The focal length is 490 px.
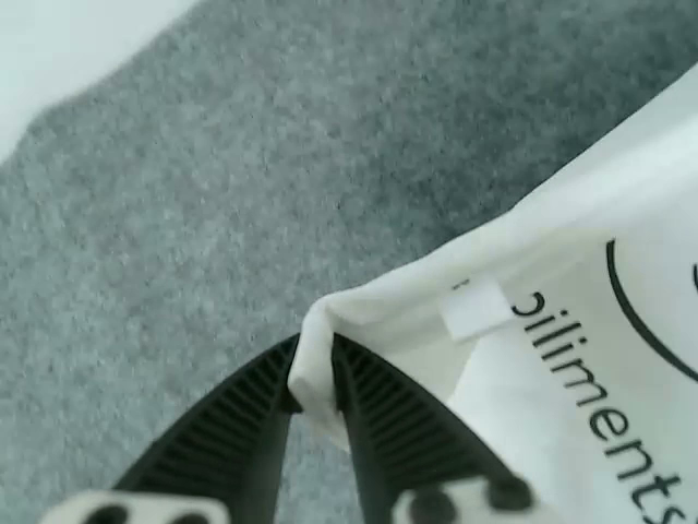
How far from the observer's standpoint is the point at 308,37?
0.24m

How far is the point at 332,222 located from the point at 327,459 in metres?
0.11

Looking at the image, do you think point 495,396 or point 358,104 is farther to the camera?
point 358,104

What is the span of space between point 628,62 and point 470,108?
62 mm

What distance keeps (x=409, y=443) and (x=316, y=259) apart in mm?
147

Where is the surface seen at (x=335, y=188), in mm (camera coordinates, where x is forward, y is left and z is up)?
(231, 5, 35)

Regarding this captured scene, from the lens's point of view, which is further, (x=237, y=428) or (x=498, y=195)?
(x=498, y=195)

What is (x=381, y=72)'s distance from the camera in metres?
0.23

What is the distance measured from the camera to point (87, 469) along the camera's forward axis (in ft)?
0.85

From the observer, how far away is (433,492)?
2.99 inches

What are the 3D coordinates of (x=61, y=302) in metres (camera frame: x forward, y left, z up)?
(0.274, 0.158, -0.022)

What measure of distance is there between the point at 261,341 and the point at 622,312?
0.15 metres

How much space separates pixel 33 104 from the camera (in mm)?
277

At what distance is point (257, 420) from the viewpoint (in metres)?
0.10

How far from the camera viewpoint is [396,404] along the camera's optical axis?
0.10 m

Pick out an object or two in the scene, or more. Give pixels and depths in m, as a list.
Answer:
- white shirt (566, 306): 0.168 m

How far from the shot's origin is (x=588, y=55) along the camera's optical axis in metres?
0.20

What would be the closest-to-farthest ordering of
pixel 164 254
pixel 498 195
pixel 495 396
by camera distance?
pixel 495 396 → pixel 498 195 → pixel 164 254
